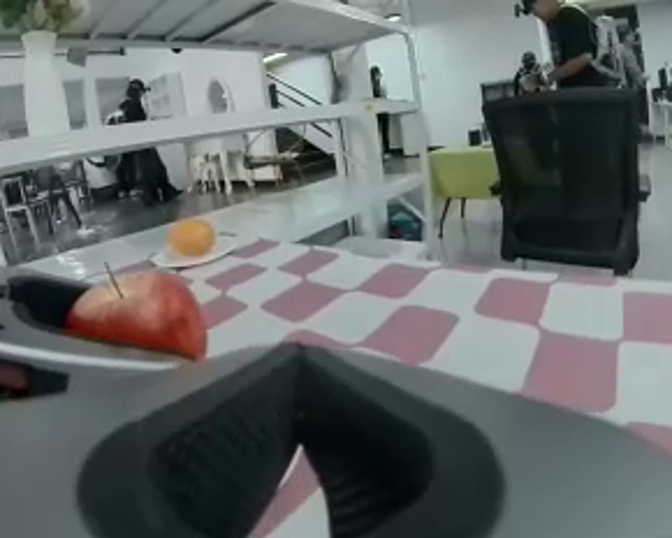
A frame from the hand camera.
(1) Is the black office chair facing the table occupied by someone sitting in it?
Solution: No, nobody is sitting in the black office chair.
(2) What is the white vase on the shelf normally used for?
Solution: Holding flowers.
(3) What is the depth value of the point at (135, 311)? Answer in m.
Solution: approx. 0.160 m
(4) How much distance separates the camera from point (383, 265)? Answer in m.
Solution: approx. 0.471 m
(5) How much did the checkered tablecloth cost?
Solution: The photo doesn't show the tablecloth's price, so I can't tell.
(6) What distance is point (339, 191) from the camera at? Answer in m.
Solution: approx. 1.696 m
